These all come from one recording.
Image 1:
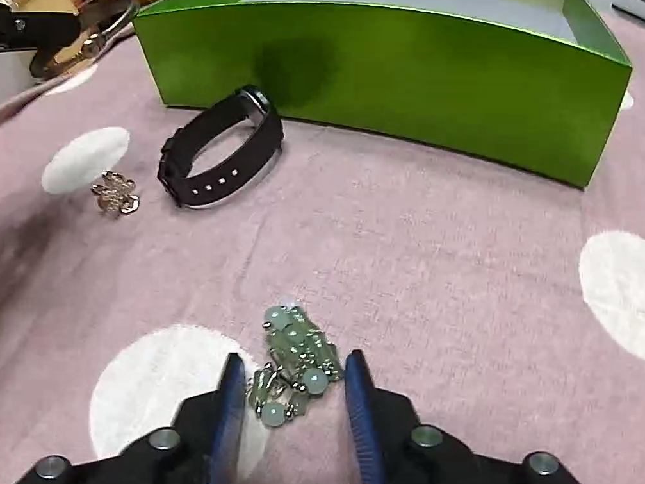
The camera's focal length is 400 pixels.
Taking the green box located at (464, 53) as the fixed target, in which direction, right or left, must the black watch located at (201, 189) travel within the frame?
right
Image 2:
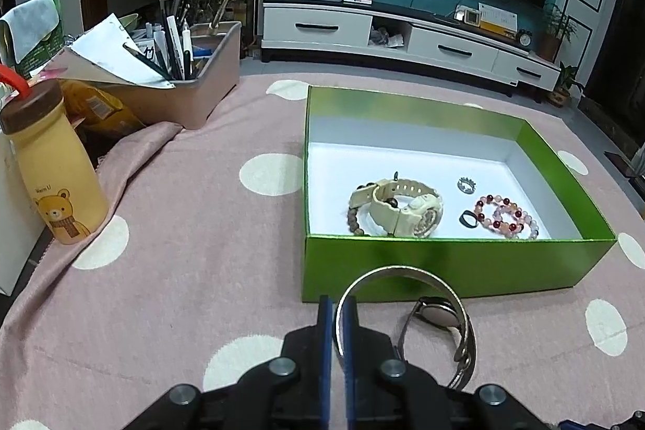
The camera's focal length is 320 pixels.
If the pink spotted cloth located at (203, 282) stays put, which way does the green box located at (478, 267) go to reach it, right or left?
left
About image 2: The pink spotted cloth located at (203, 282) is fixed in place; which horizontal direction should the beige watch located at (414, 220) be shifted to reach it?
left
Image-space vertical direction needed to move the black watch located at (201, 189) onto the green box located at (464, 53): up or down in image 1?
up
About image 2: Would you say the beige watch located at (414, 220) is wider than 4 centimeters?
yes
